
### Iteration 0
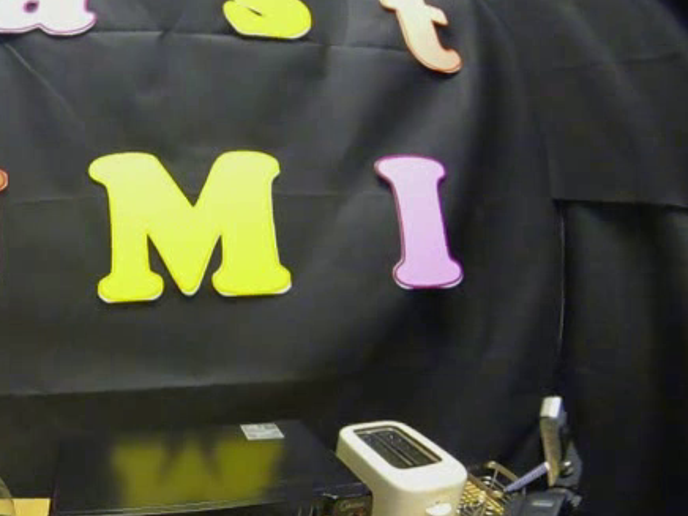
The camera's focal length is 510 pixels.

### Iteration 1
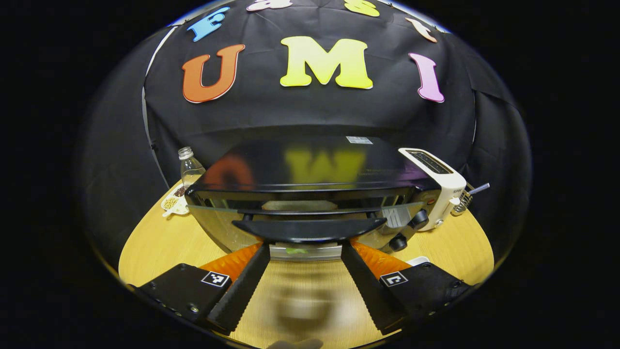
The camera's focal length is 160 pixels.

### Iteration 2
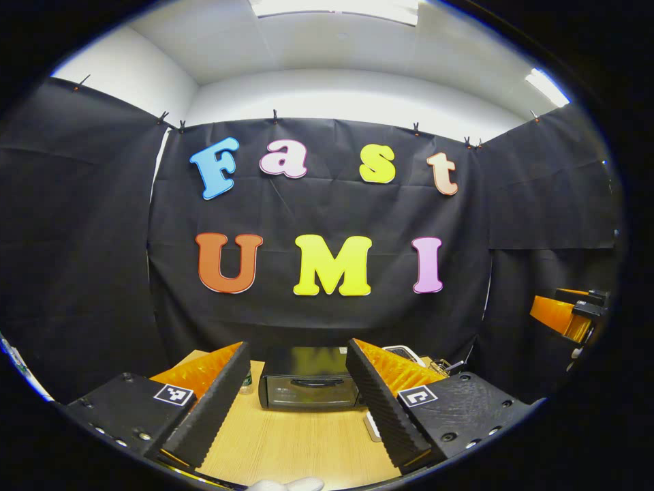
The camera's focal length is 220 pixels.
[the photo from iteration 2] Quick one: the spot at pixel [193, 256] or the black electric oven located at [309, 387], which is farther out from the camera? spot at pixel [193, 256]
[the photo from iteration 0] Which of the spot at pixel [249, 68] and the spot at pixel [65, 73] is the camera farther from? spot at pixel [249, 68]
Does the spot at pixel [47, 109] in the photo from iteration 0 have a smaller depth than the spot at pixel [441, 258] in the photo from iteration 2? Yes
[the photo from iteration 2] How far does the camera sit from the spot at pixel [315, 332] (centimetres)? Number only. 86.4
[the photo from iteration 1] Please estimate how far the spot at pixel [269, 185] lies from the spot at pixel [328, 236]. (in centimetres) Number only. 7.7
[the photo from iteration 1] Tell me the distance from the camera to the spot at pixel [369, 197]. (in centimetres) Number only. 14.4
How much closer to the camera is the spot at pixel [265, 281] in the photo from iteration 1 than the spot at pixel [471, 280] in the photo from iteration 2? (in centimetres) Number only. 68.4
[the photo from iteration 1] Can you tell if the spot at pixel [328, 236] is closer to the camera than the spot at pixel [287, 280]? Yes
